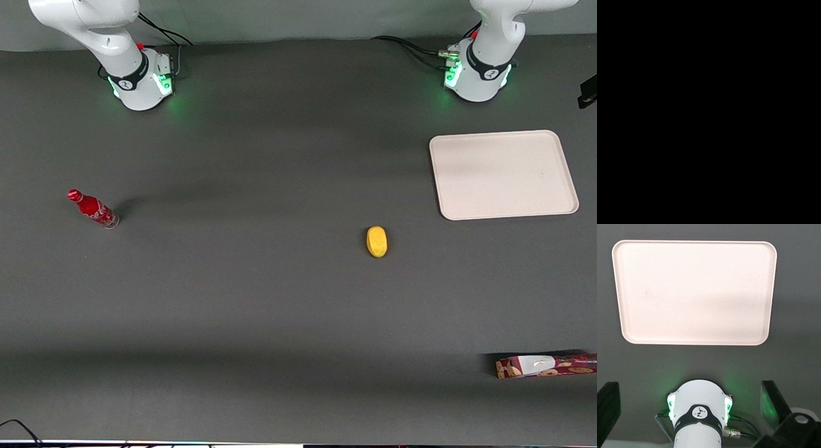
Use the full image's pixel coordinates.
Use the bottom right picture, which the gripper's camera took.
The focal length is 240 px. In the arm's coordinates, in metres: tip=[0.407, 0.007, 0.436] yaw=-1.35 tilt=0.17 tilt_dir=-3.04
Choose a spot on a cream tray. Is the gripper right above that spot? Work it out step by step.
Cream tray: at (695, 292)
Spot straight below the gripper: (703, 267)
Gap right in the image ≈ -0.021 m
Gap up in the image ≈ -0.064 m
Image right, in the arm's axes = (cos(yaw), sin(yaw)) = (cos(-1.35), sin(-1.35)) = (0.219, -0.976)
Image up, in the arm's axes = (-sin(yaw), cos(yaw)) = (0.976, 0.219)
Move = gap right × image right + gap up × image up = -0.021 × (0.219, -0.976) + (-0.064) × (0.976, 0.219) = (-0.067, 0.006) m
Target = tip + move = (0.407, 0.007) + (-0.067, 0.006) = (0.340, 0.013) m
Distance to move = √((-0.067)² + 0.006²) = 0.067 m
Lined up (within 0.02 m)? 0.067 ≥ 0.02, so no
